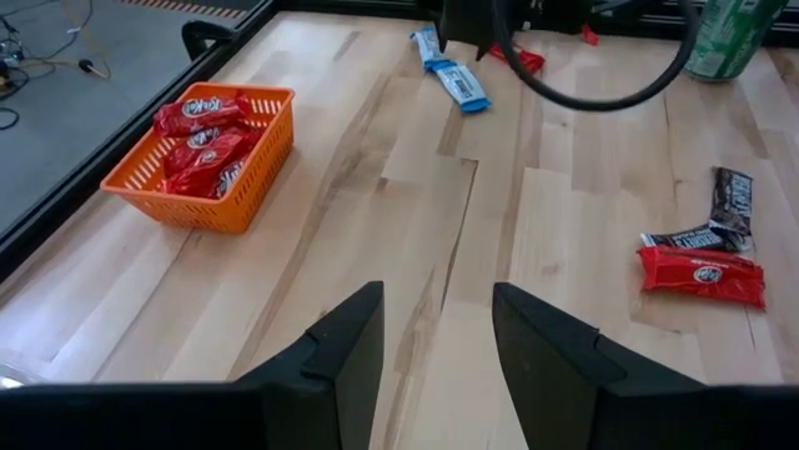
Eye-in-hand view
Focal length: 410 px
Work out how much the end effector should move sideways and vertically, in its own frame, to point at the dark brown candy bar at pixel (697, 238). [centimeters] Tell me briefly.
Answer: Move 22.1 cm to the right and 5.9 cm down.
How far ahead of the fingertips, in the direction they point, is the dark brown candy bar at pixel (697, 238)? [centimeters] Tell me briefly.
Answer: Something like 19.9 cm.
